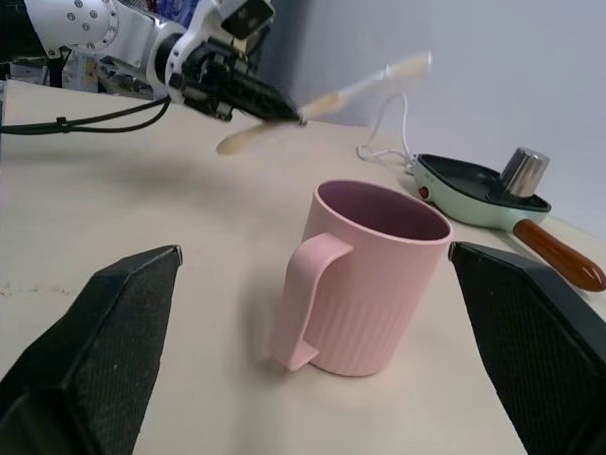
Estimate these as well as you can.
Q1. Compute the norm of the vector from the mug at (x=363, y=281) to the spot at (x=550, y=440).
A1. About 0.138 m.

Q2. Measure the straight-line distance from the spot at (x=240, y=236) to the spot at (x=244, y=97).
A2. About 0.119 m.

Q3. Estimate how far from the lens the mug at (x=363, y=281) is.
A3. About 0.203 m.

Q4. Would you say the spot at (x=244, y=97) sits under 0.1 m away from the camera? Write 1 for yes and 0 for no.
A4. 0

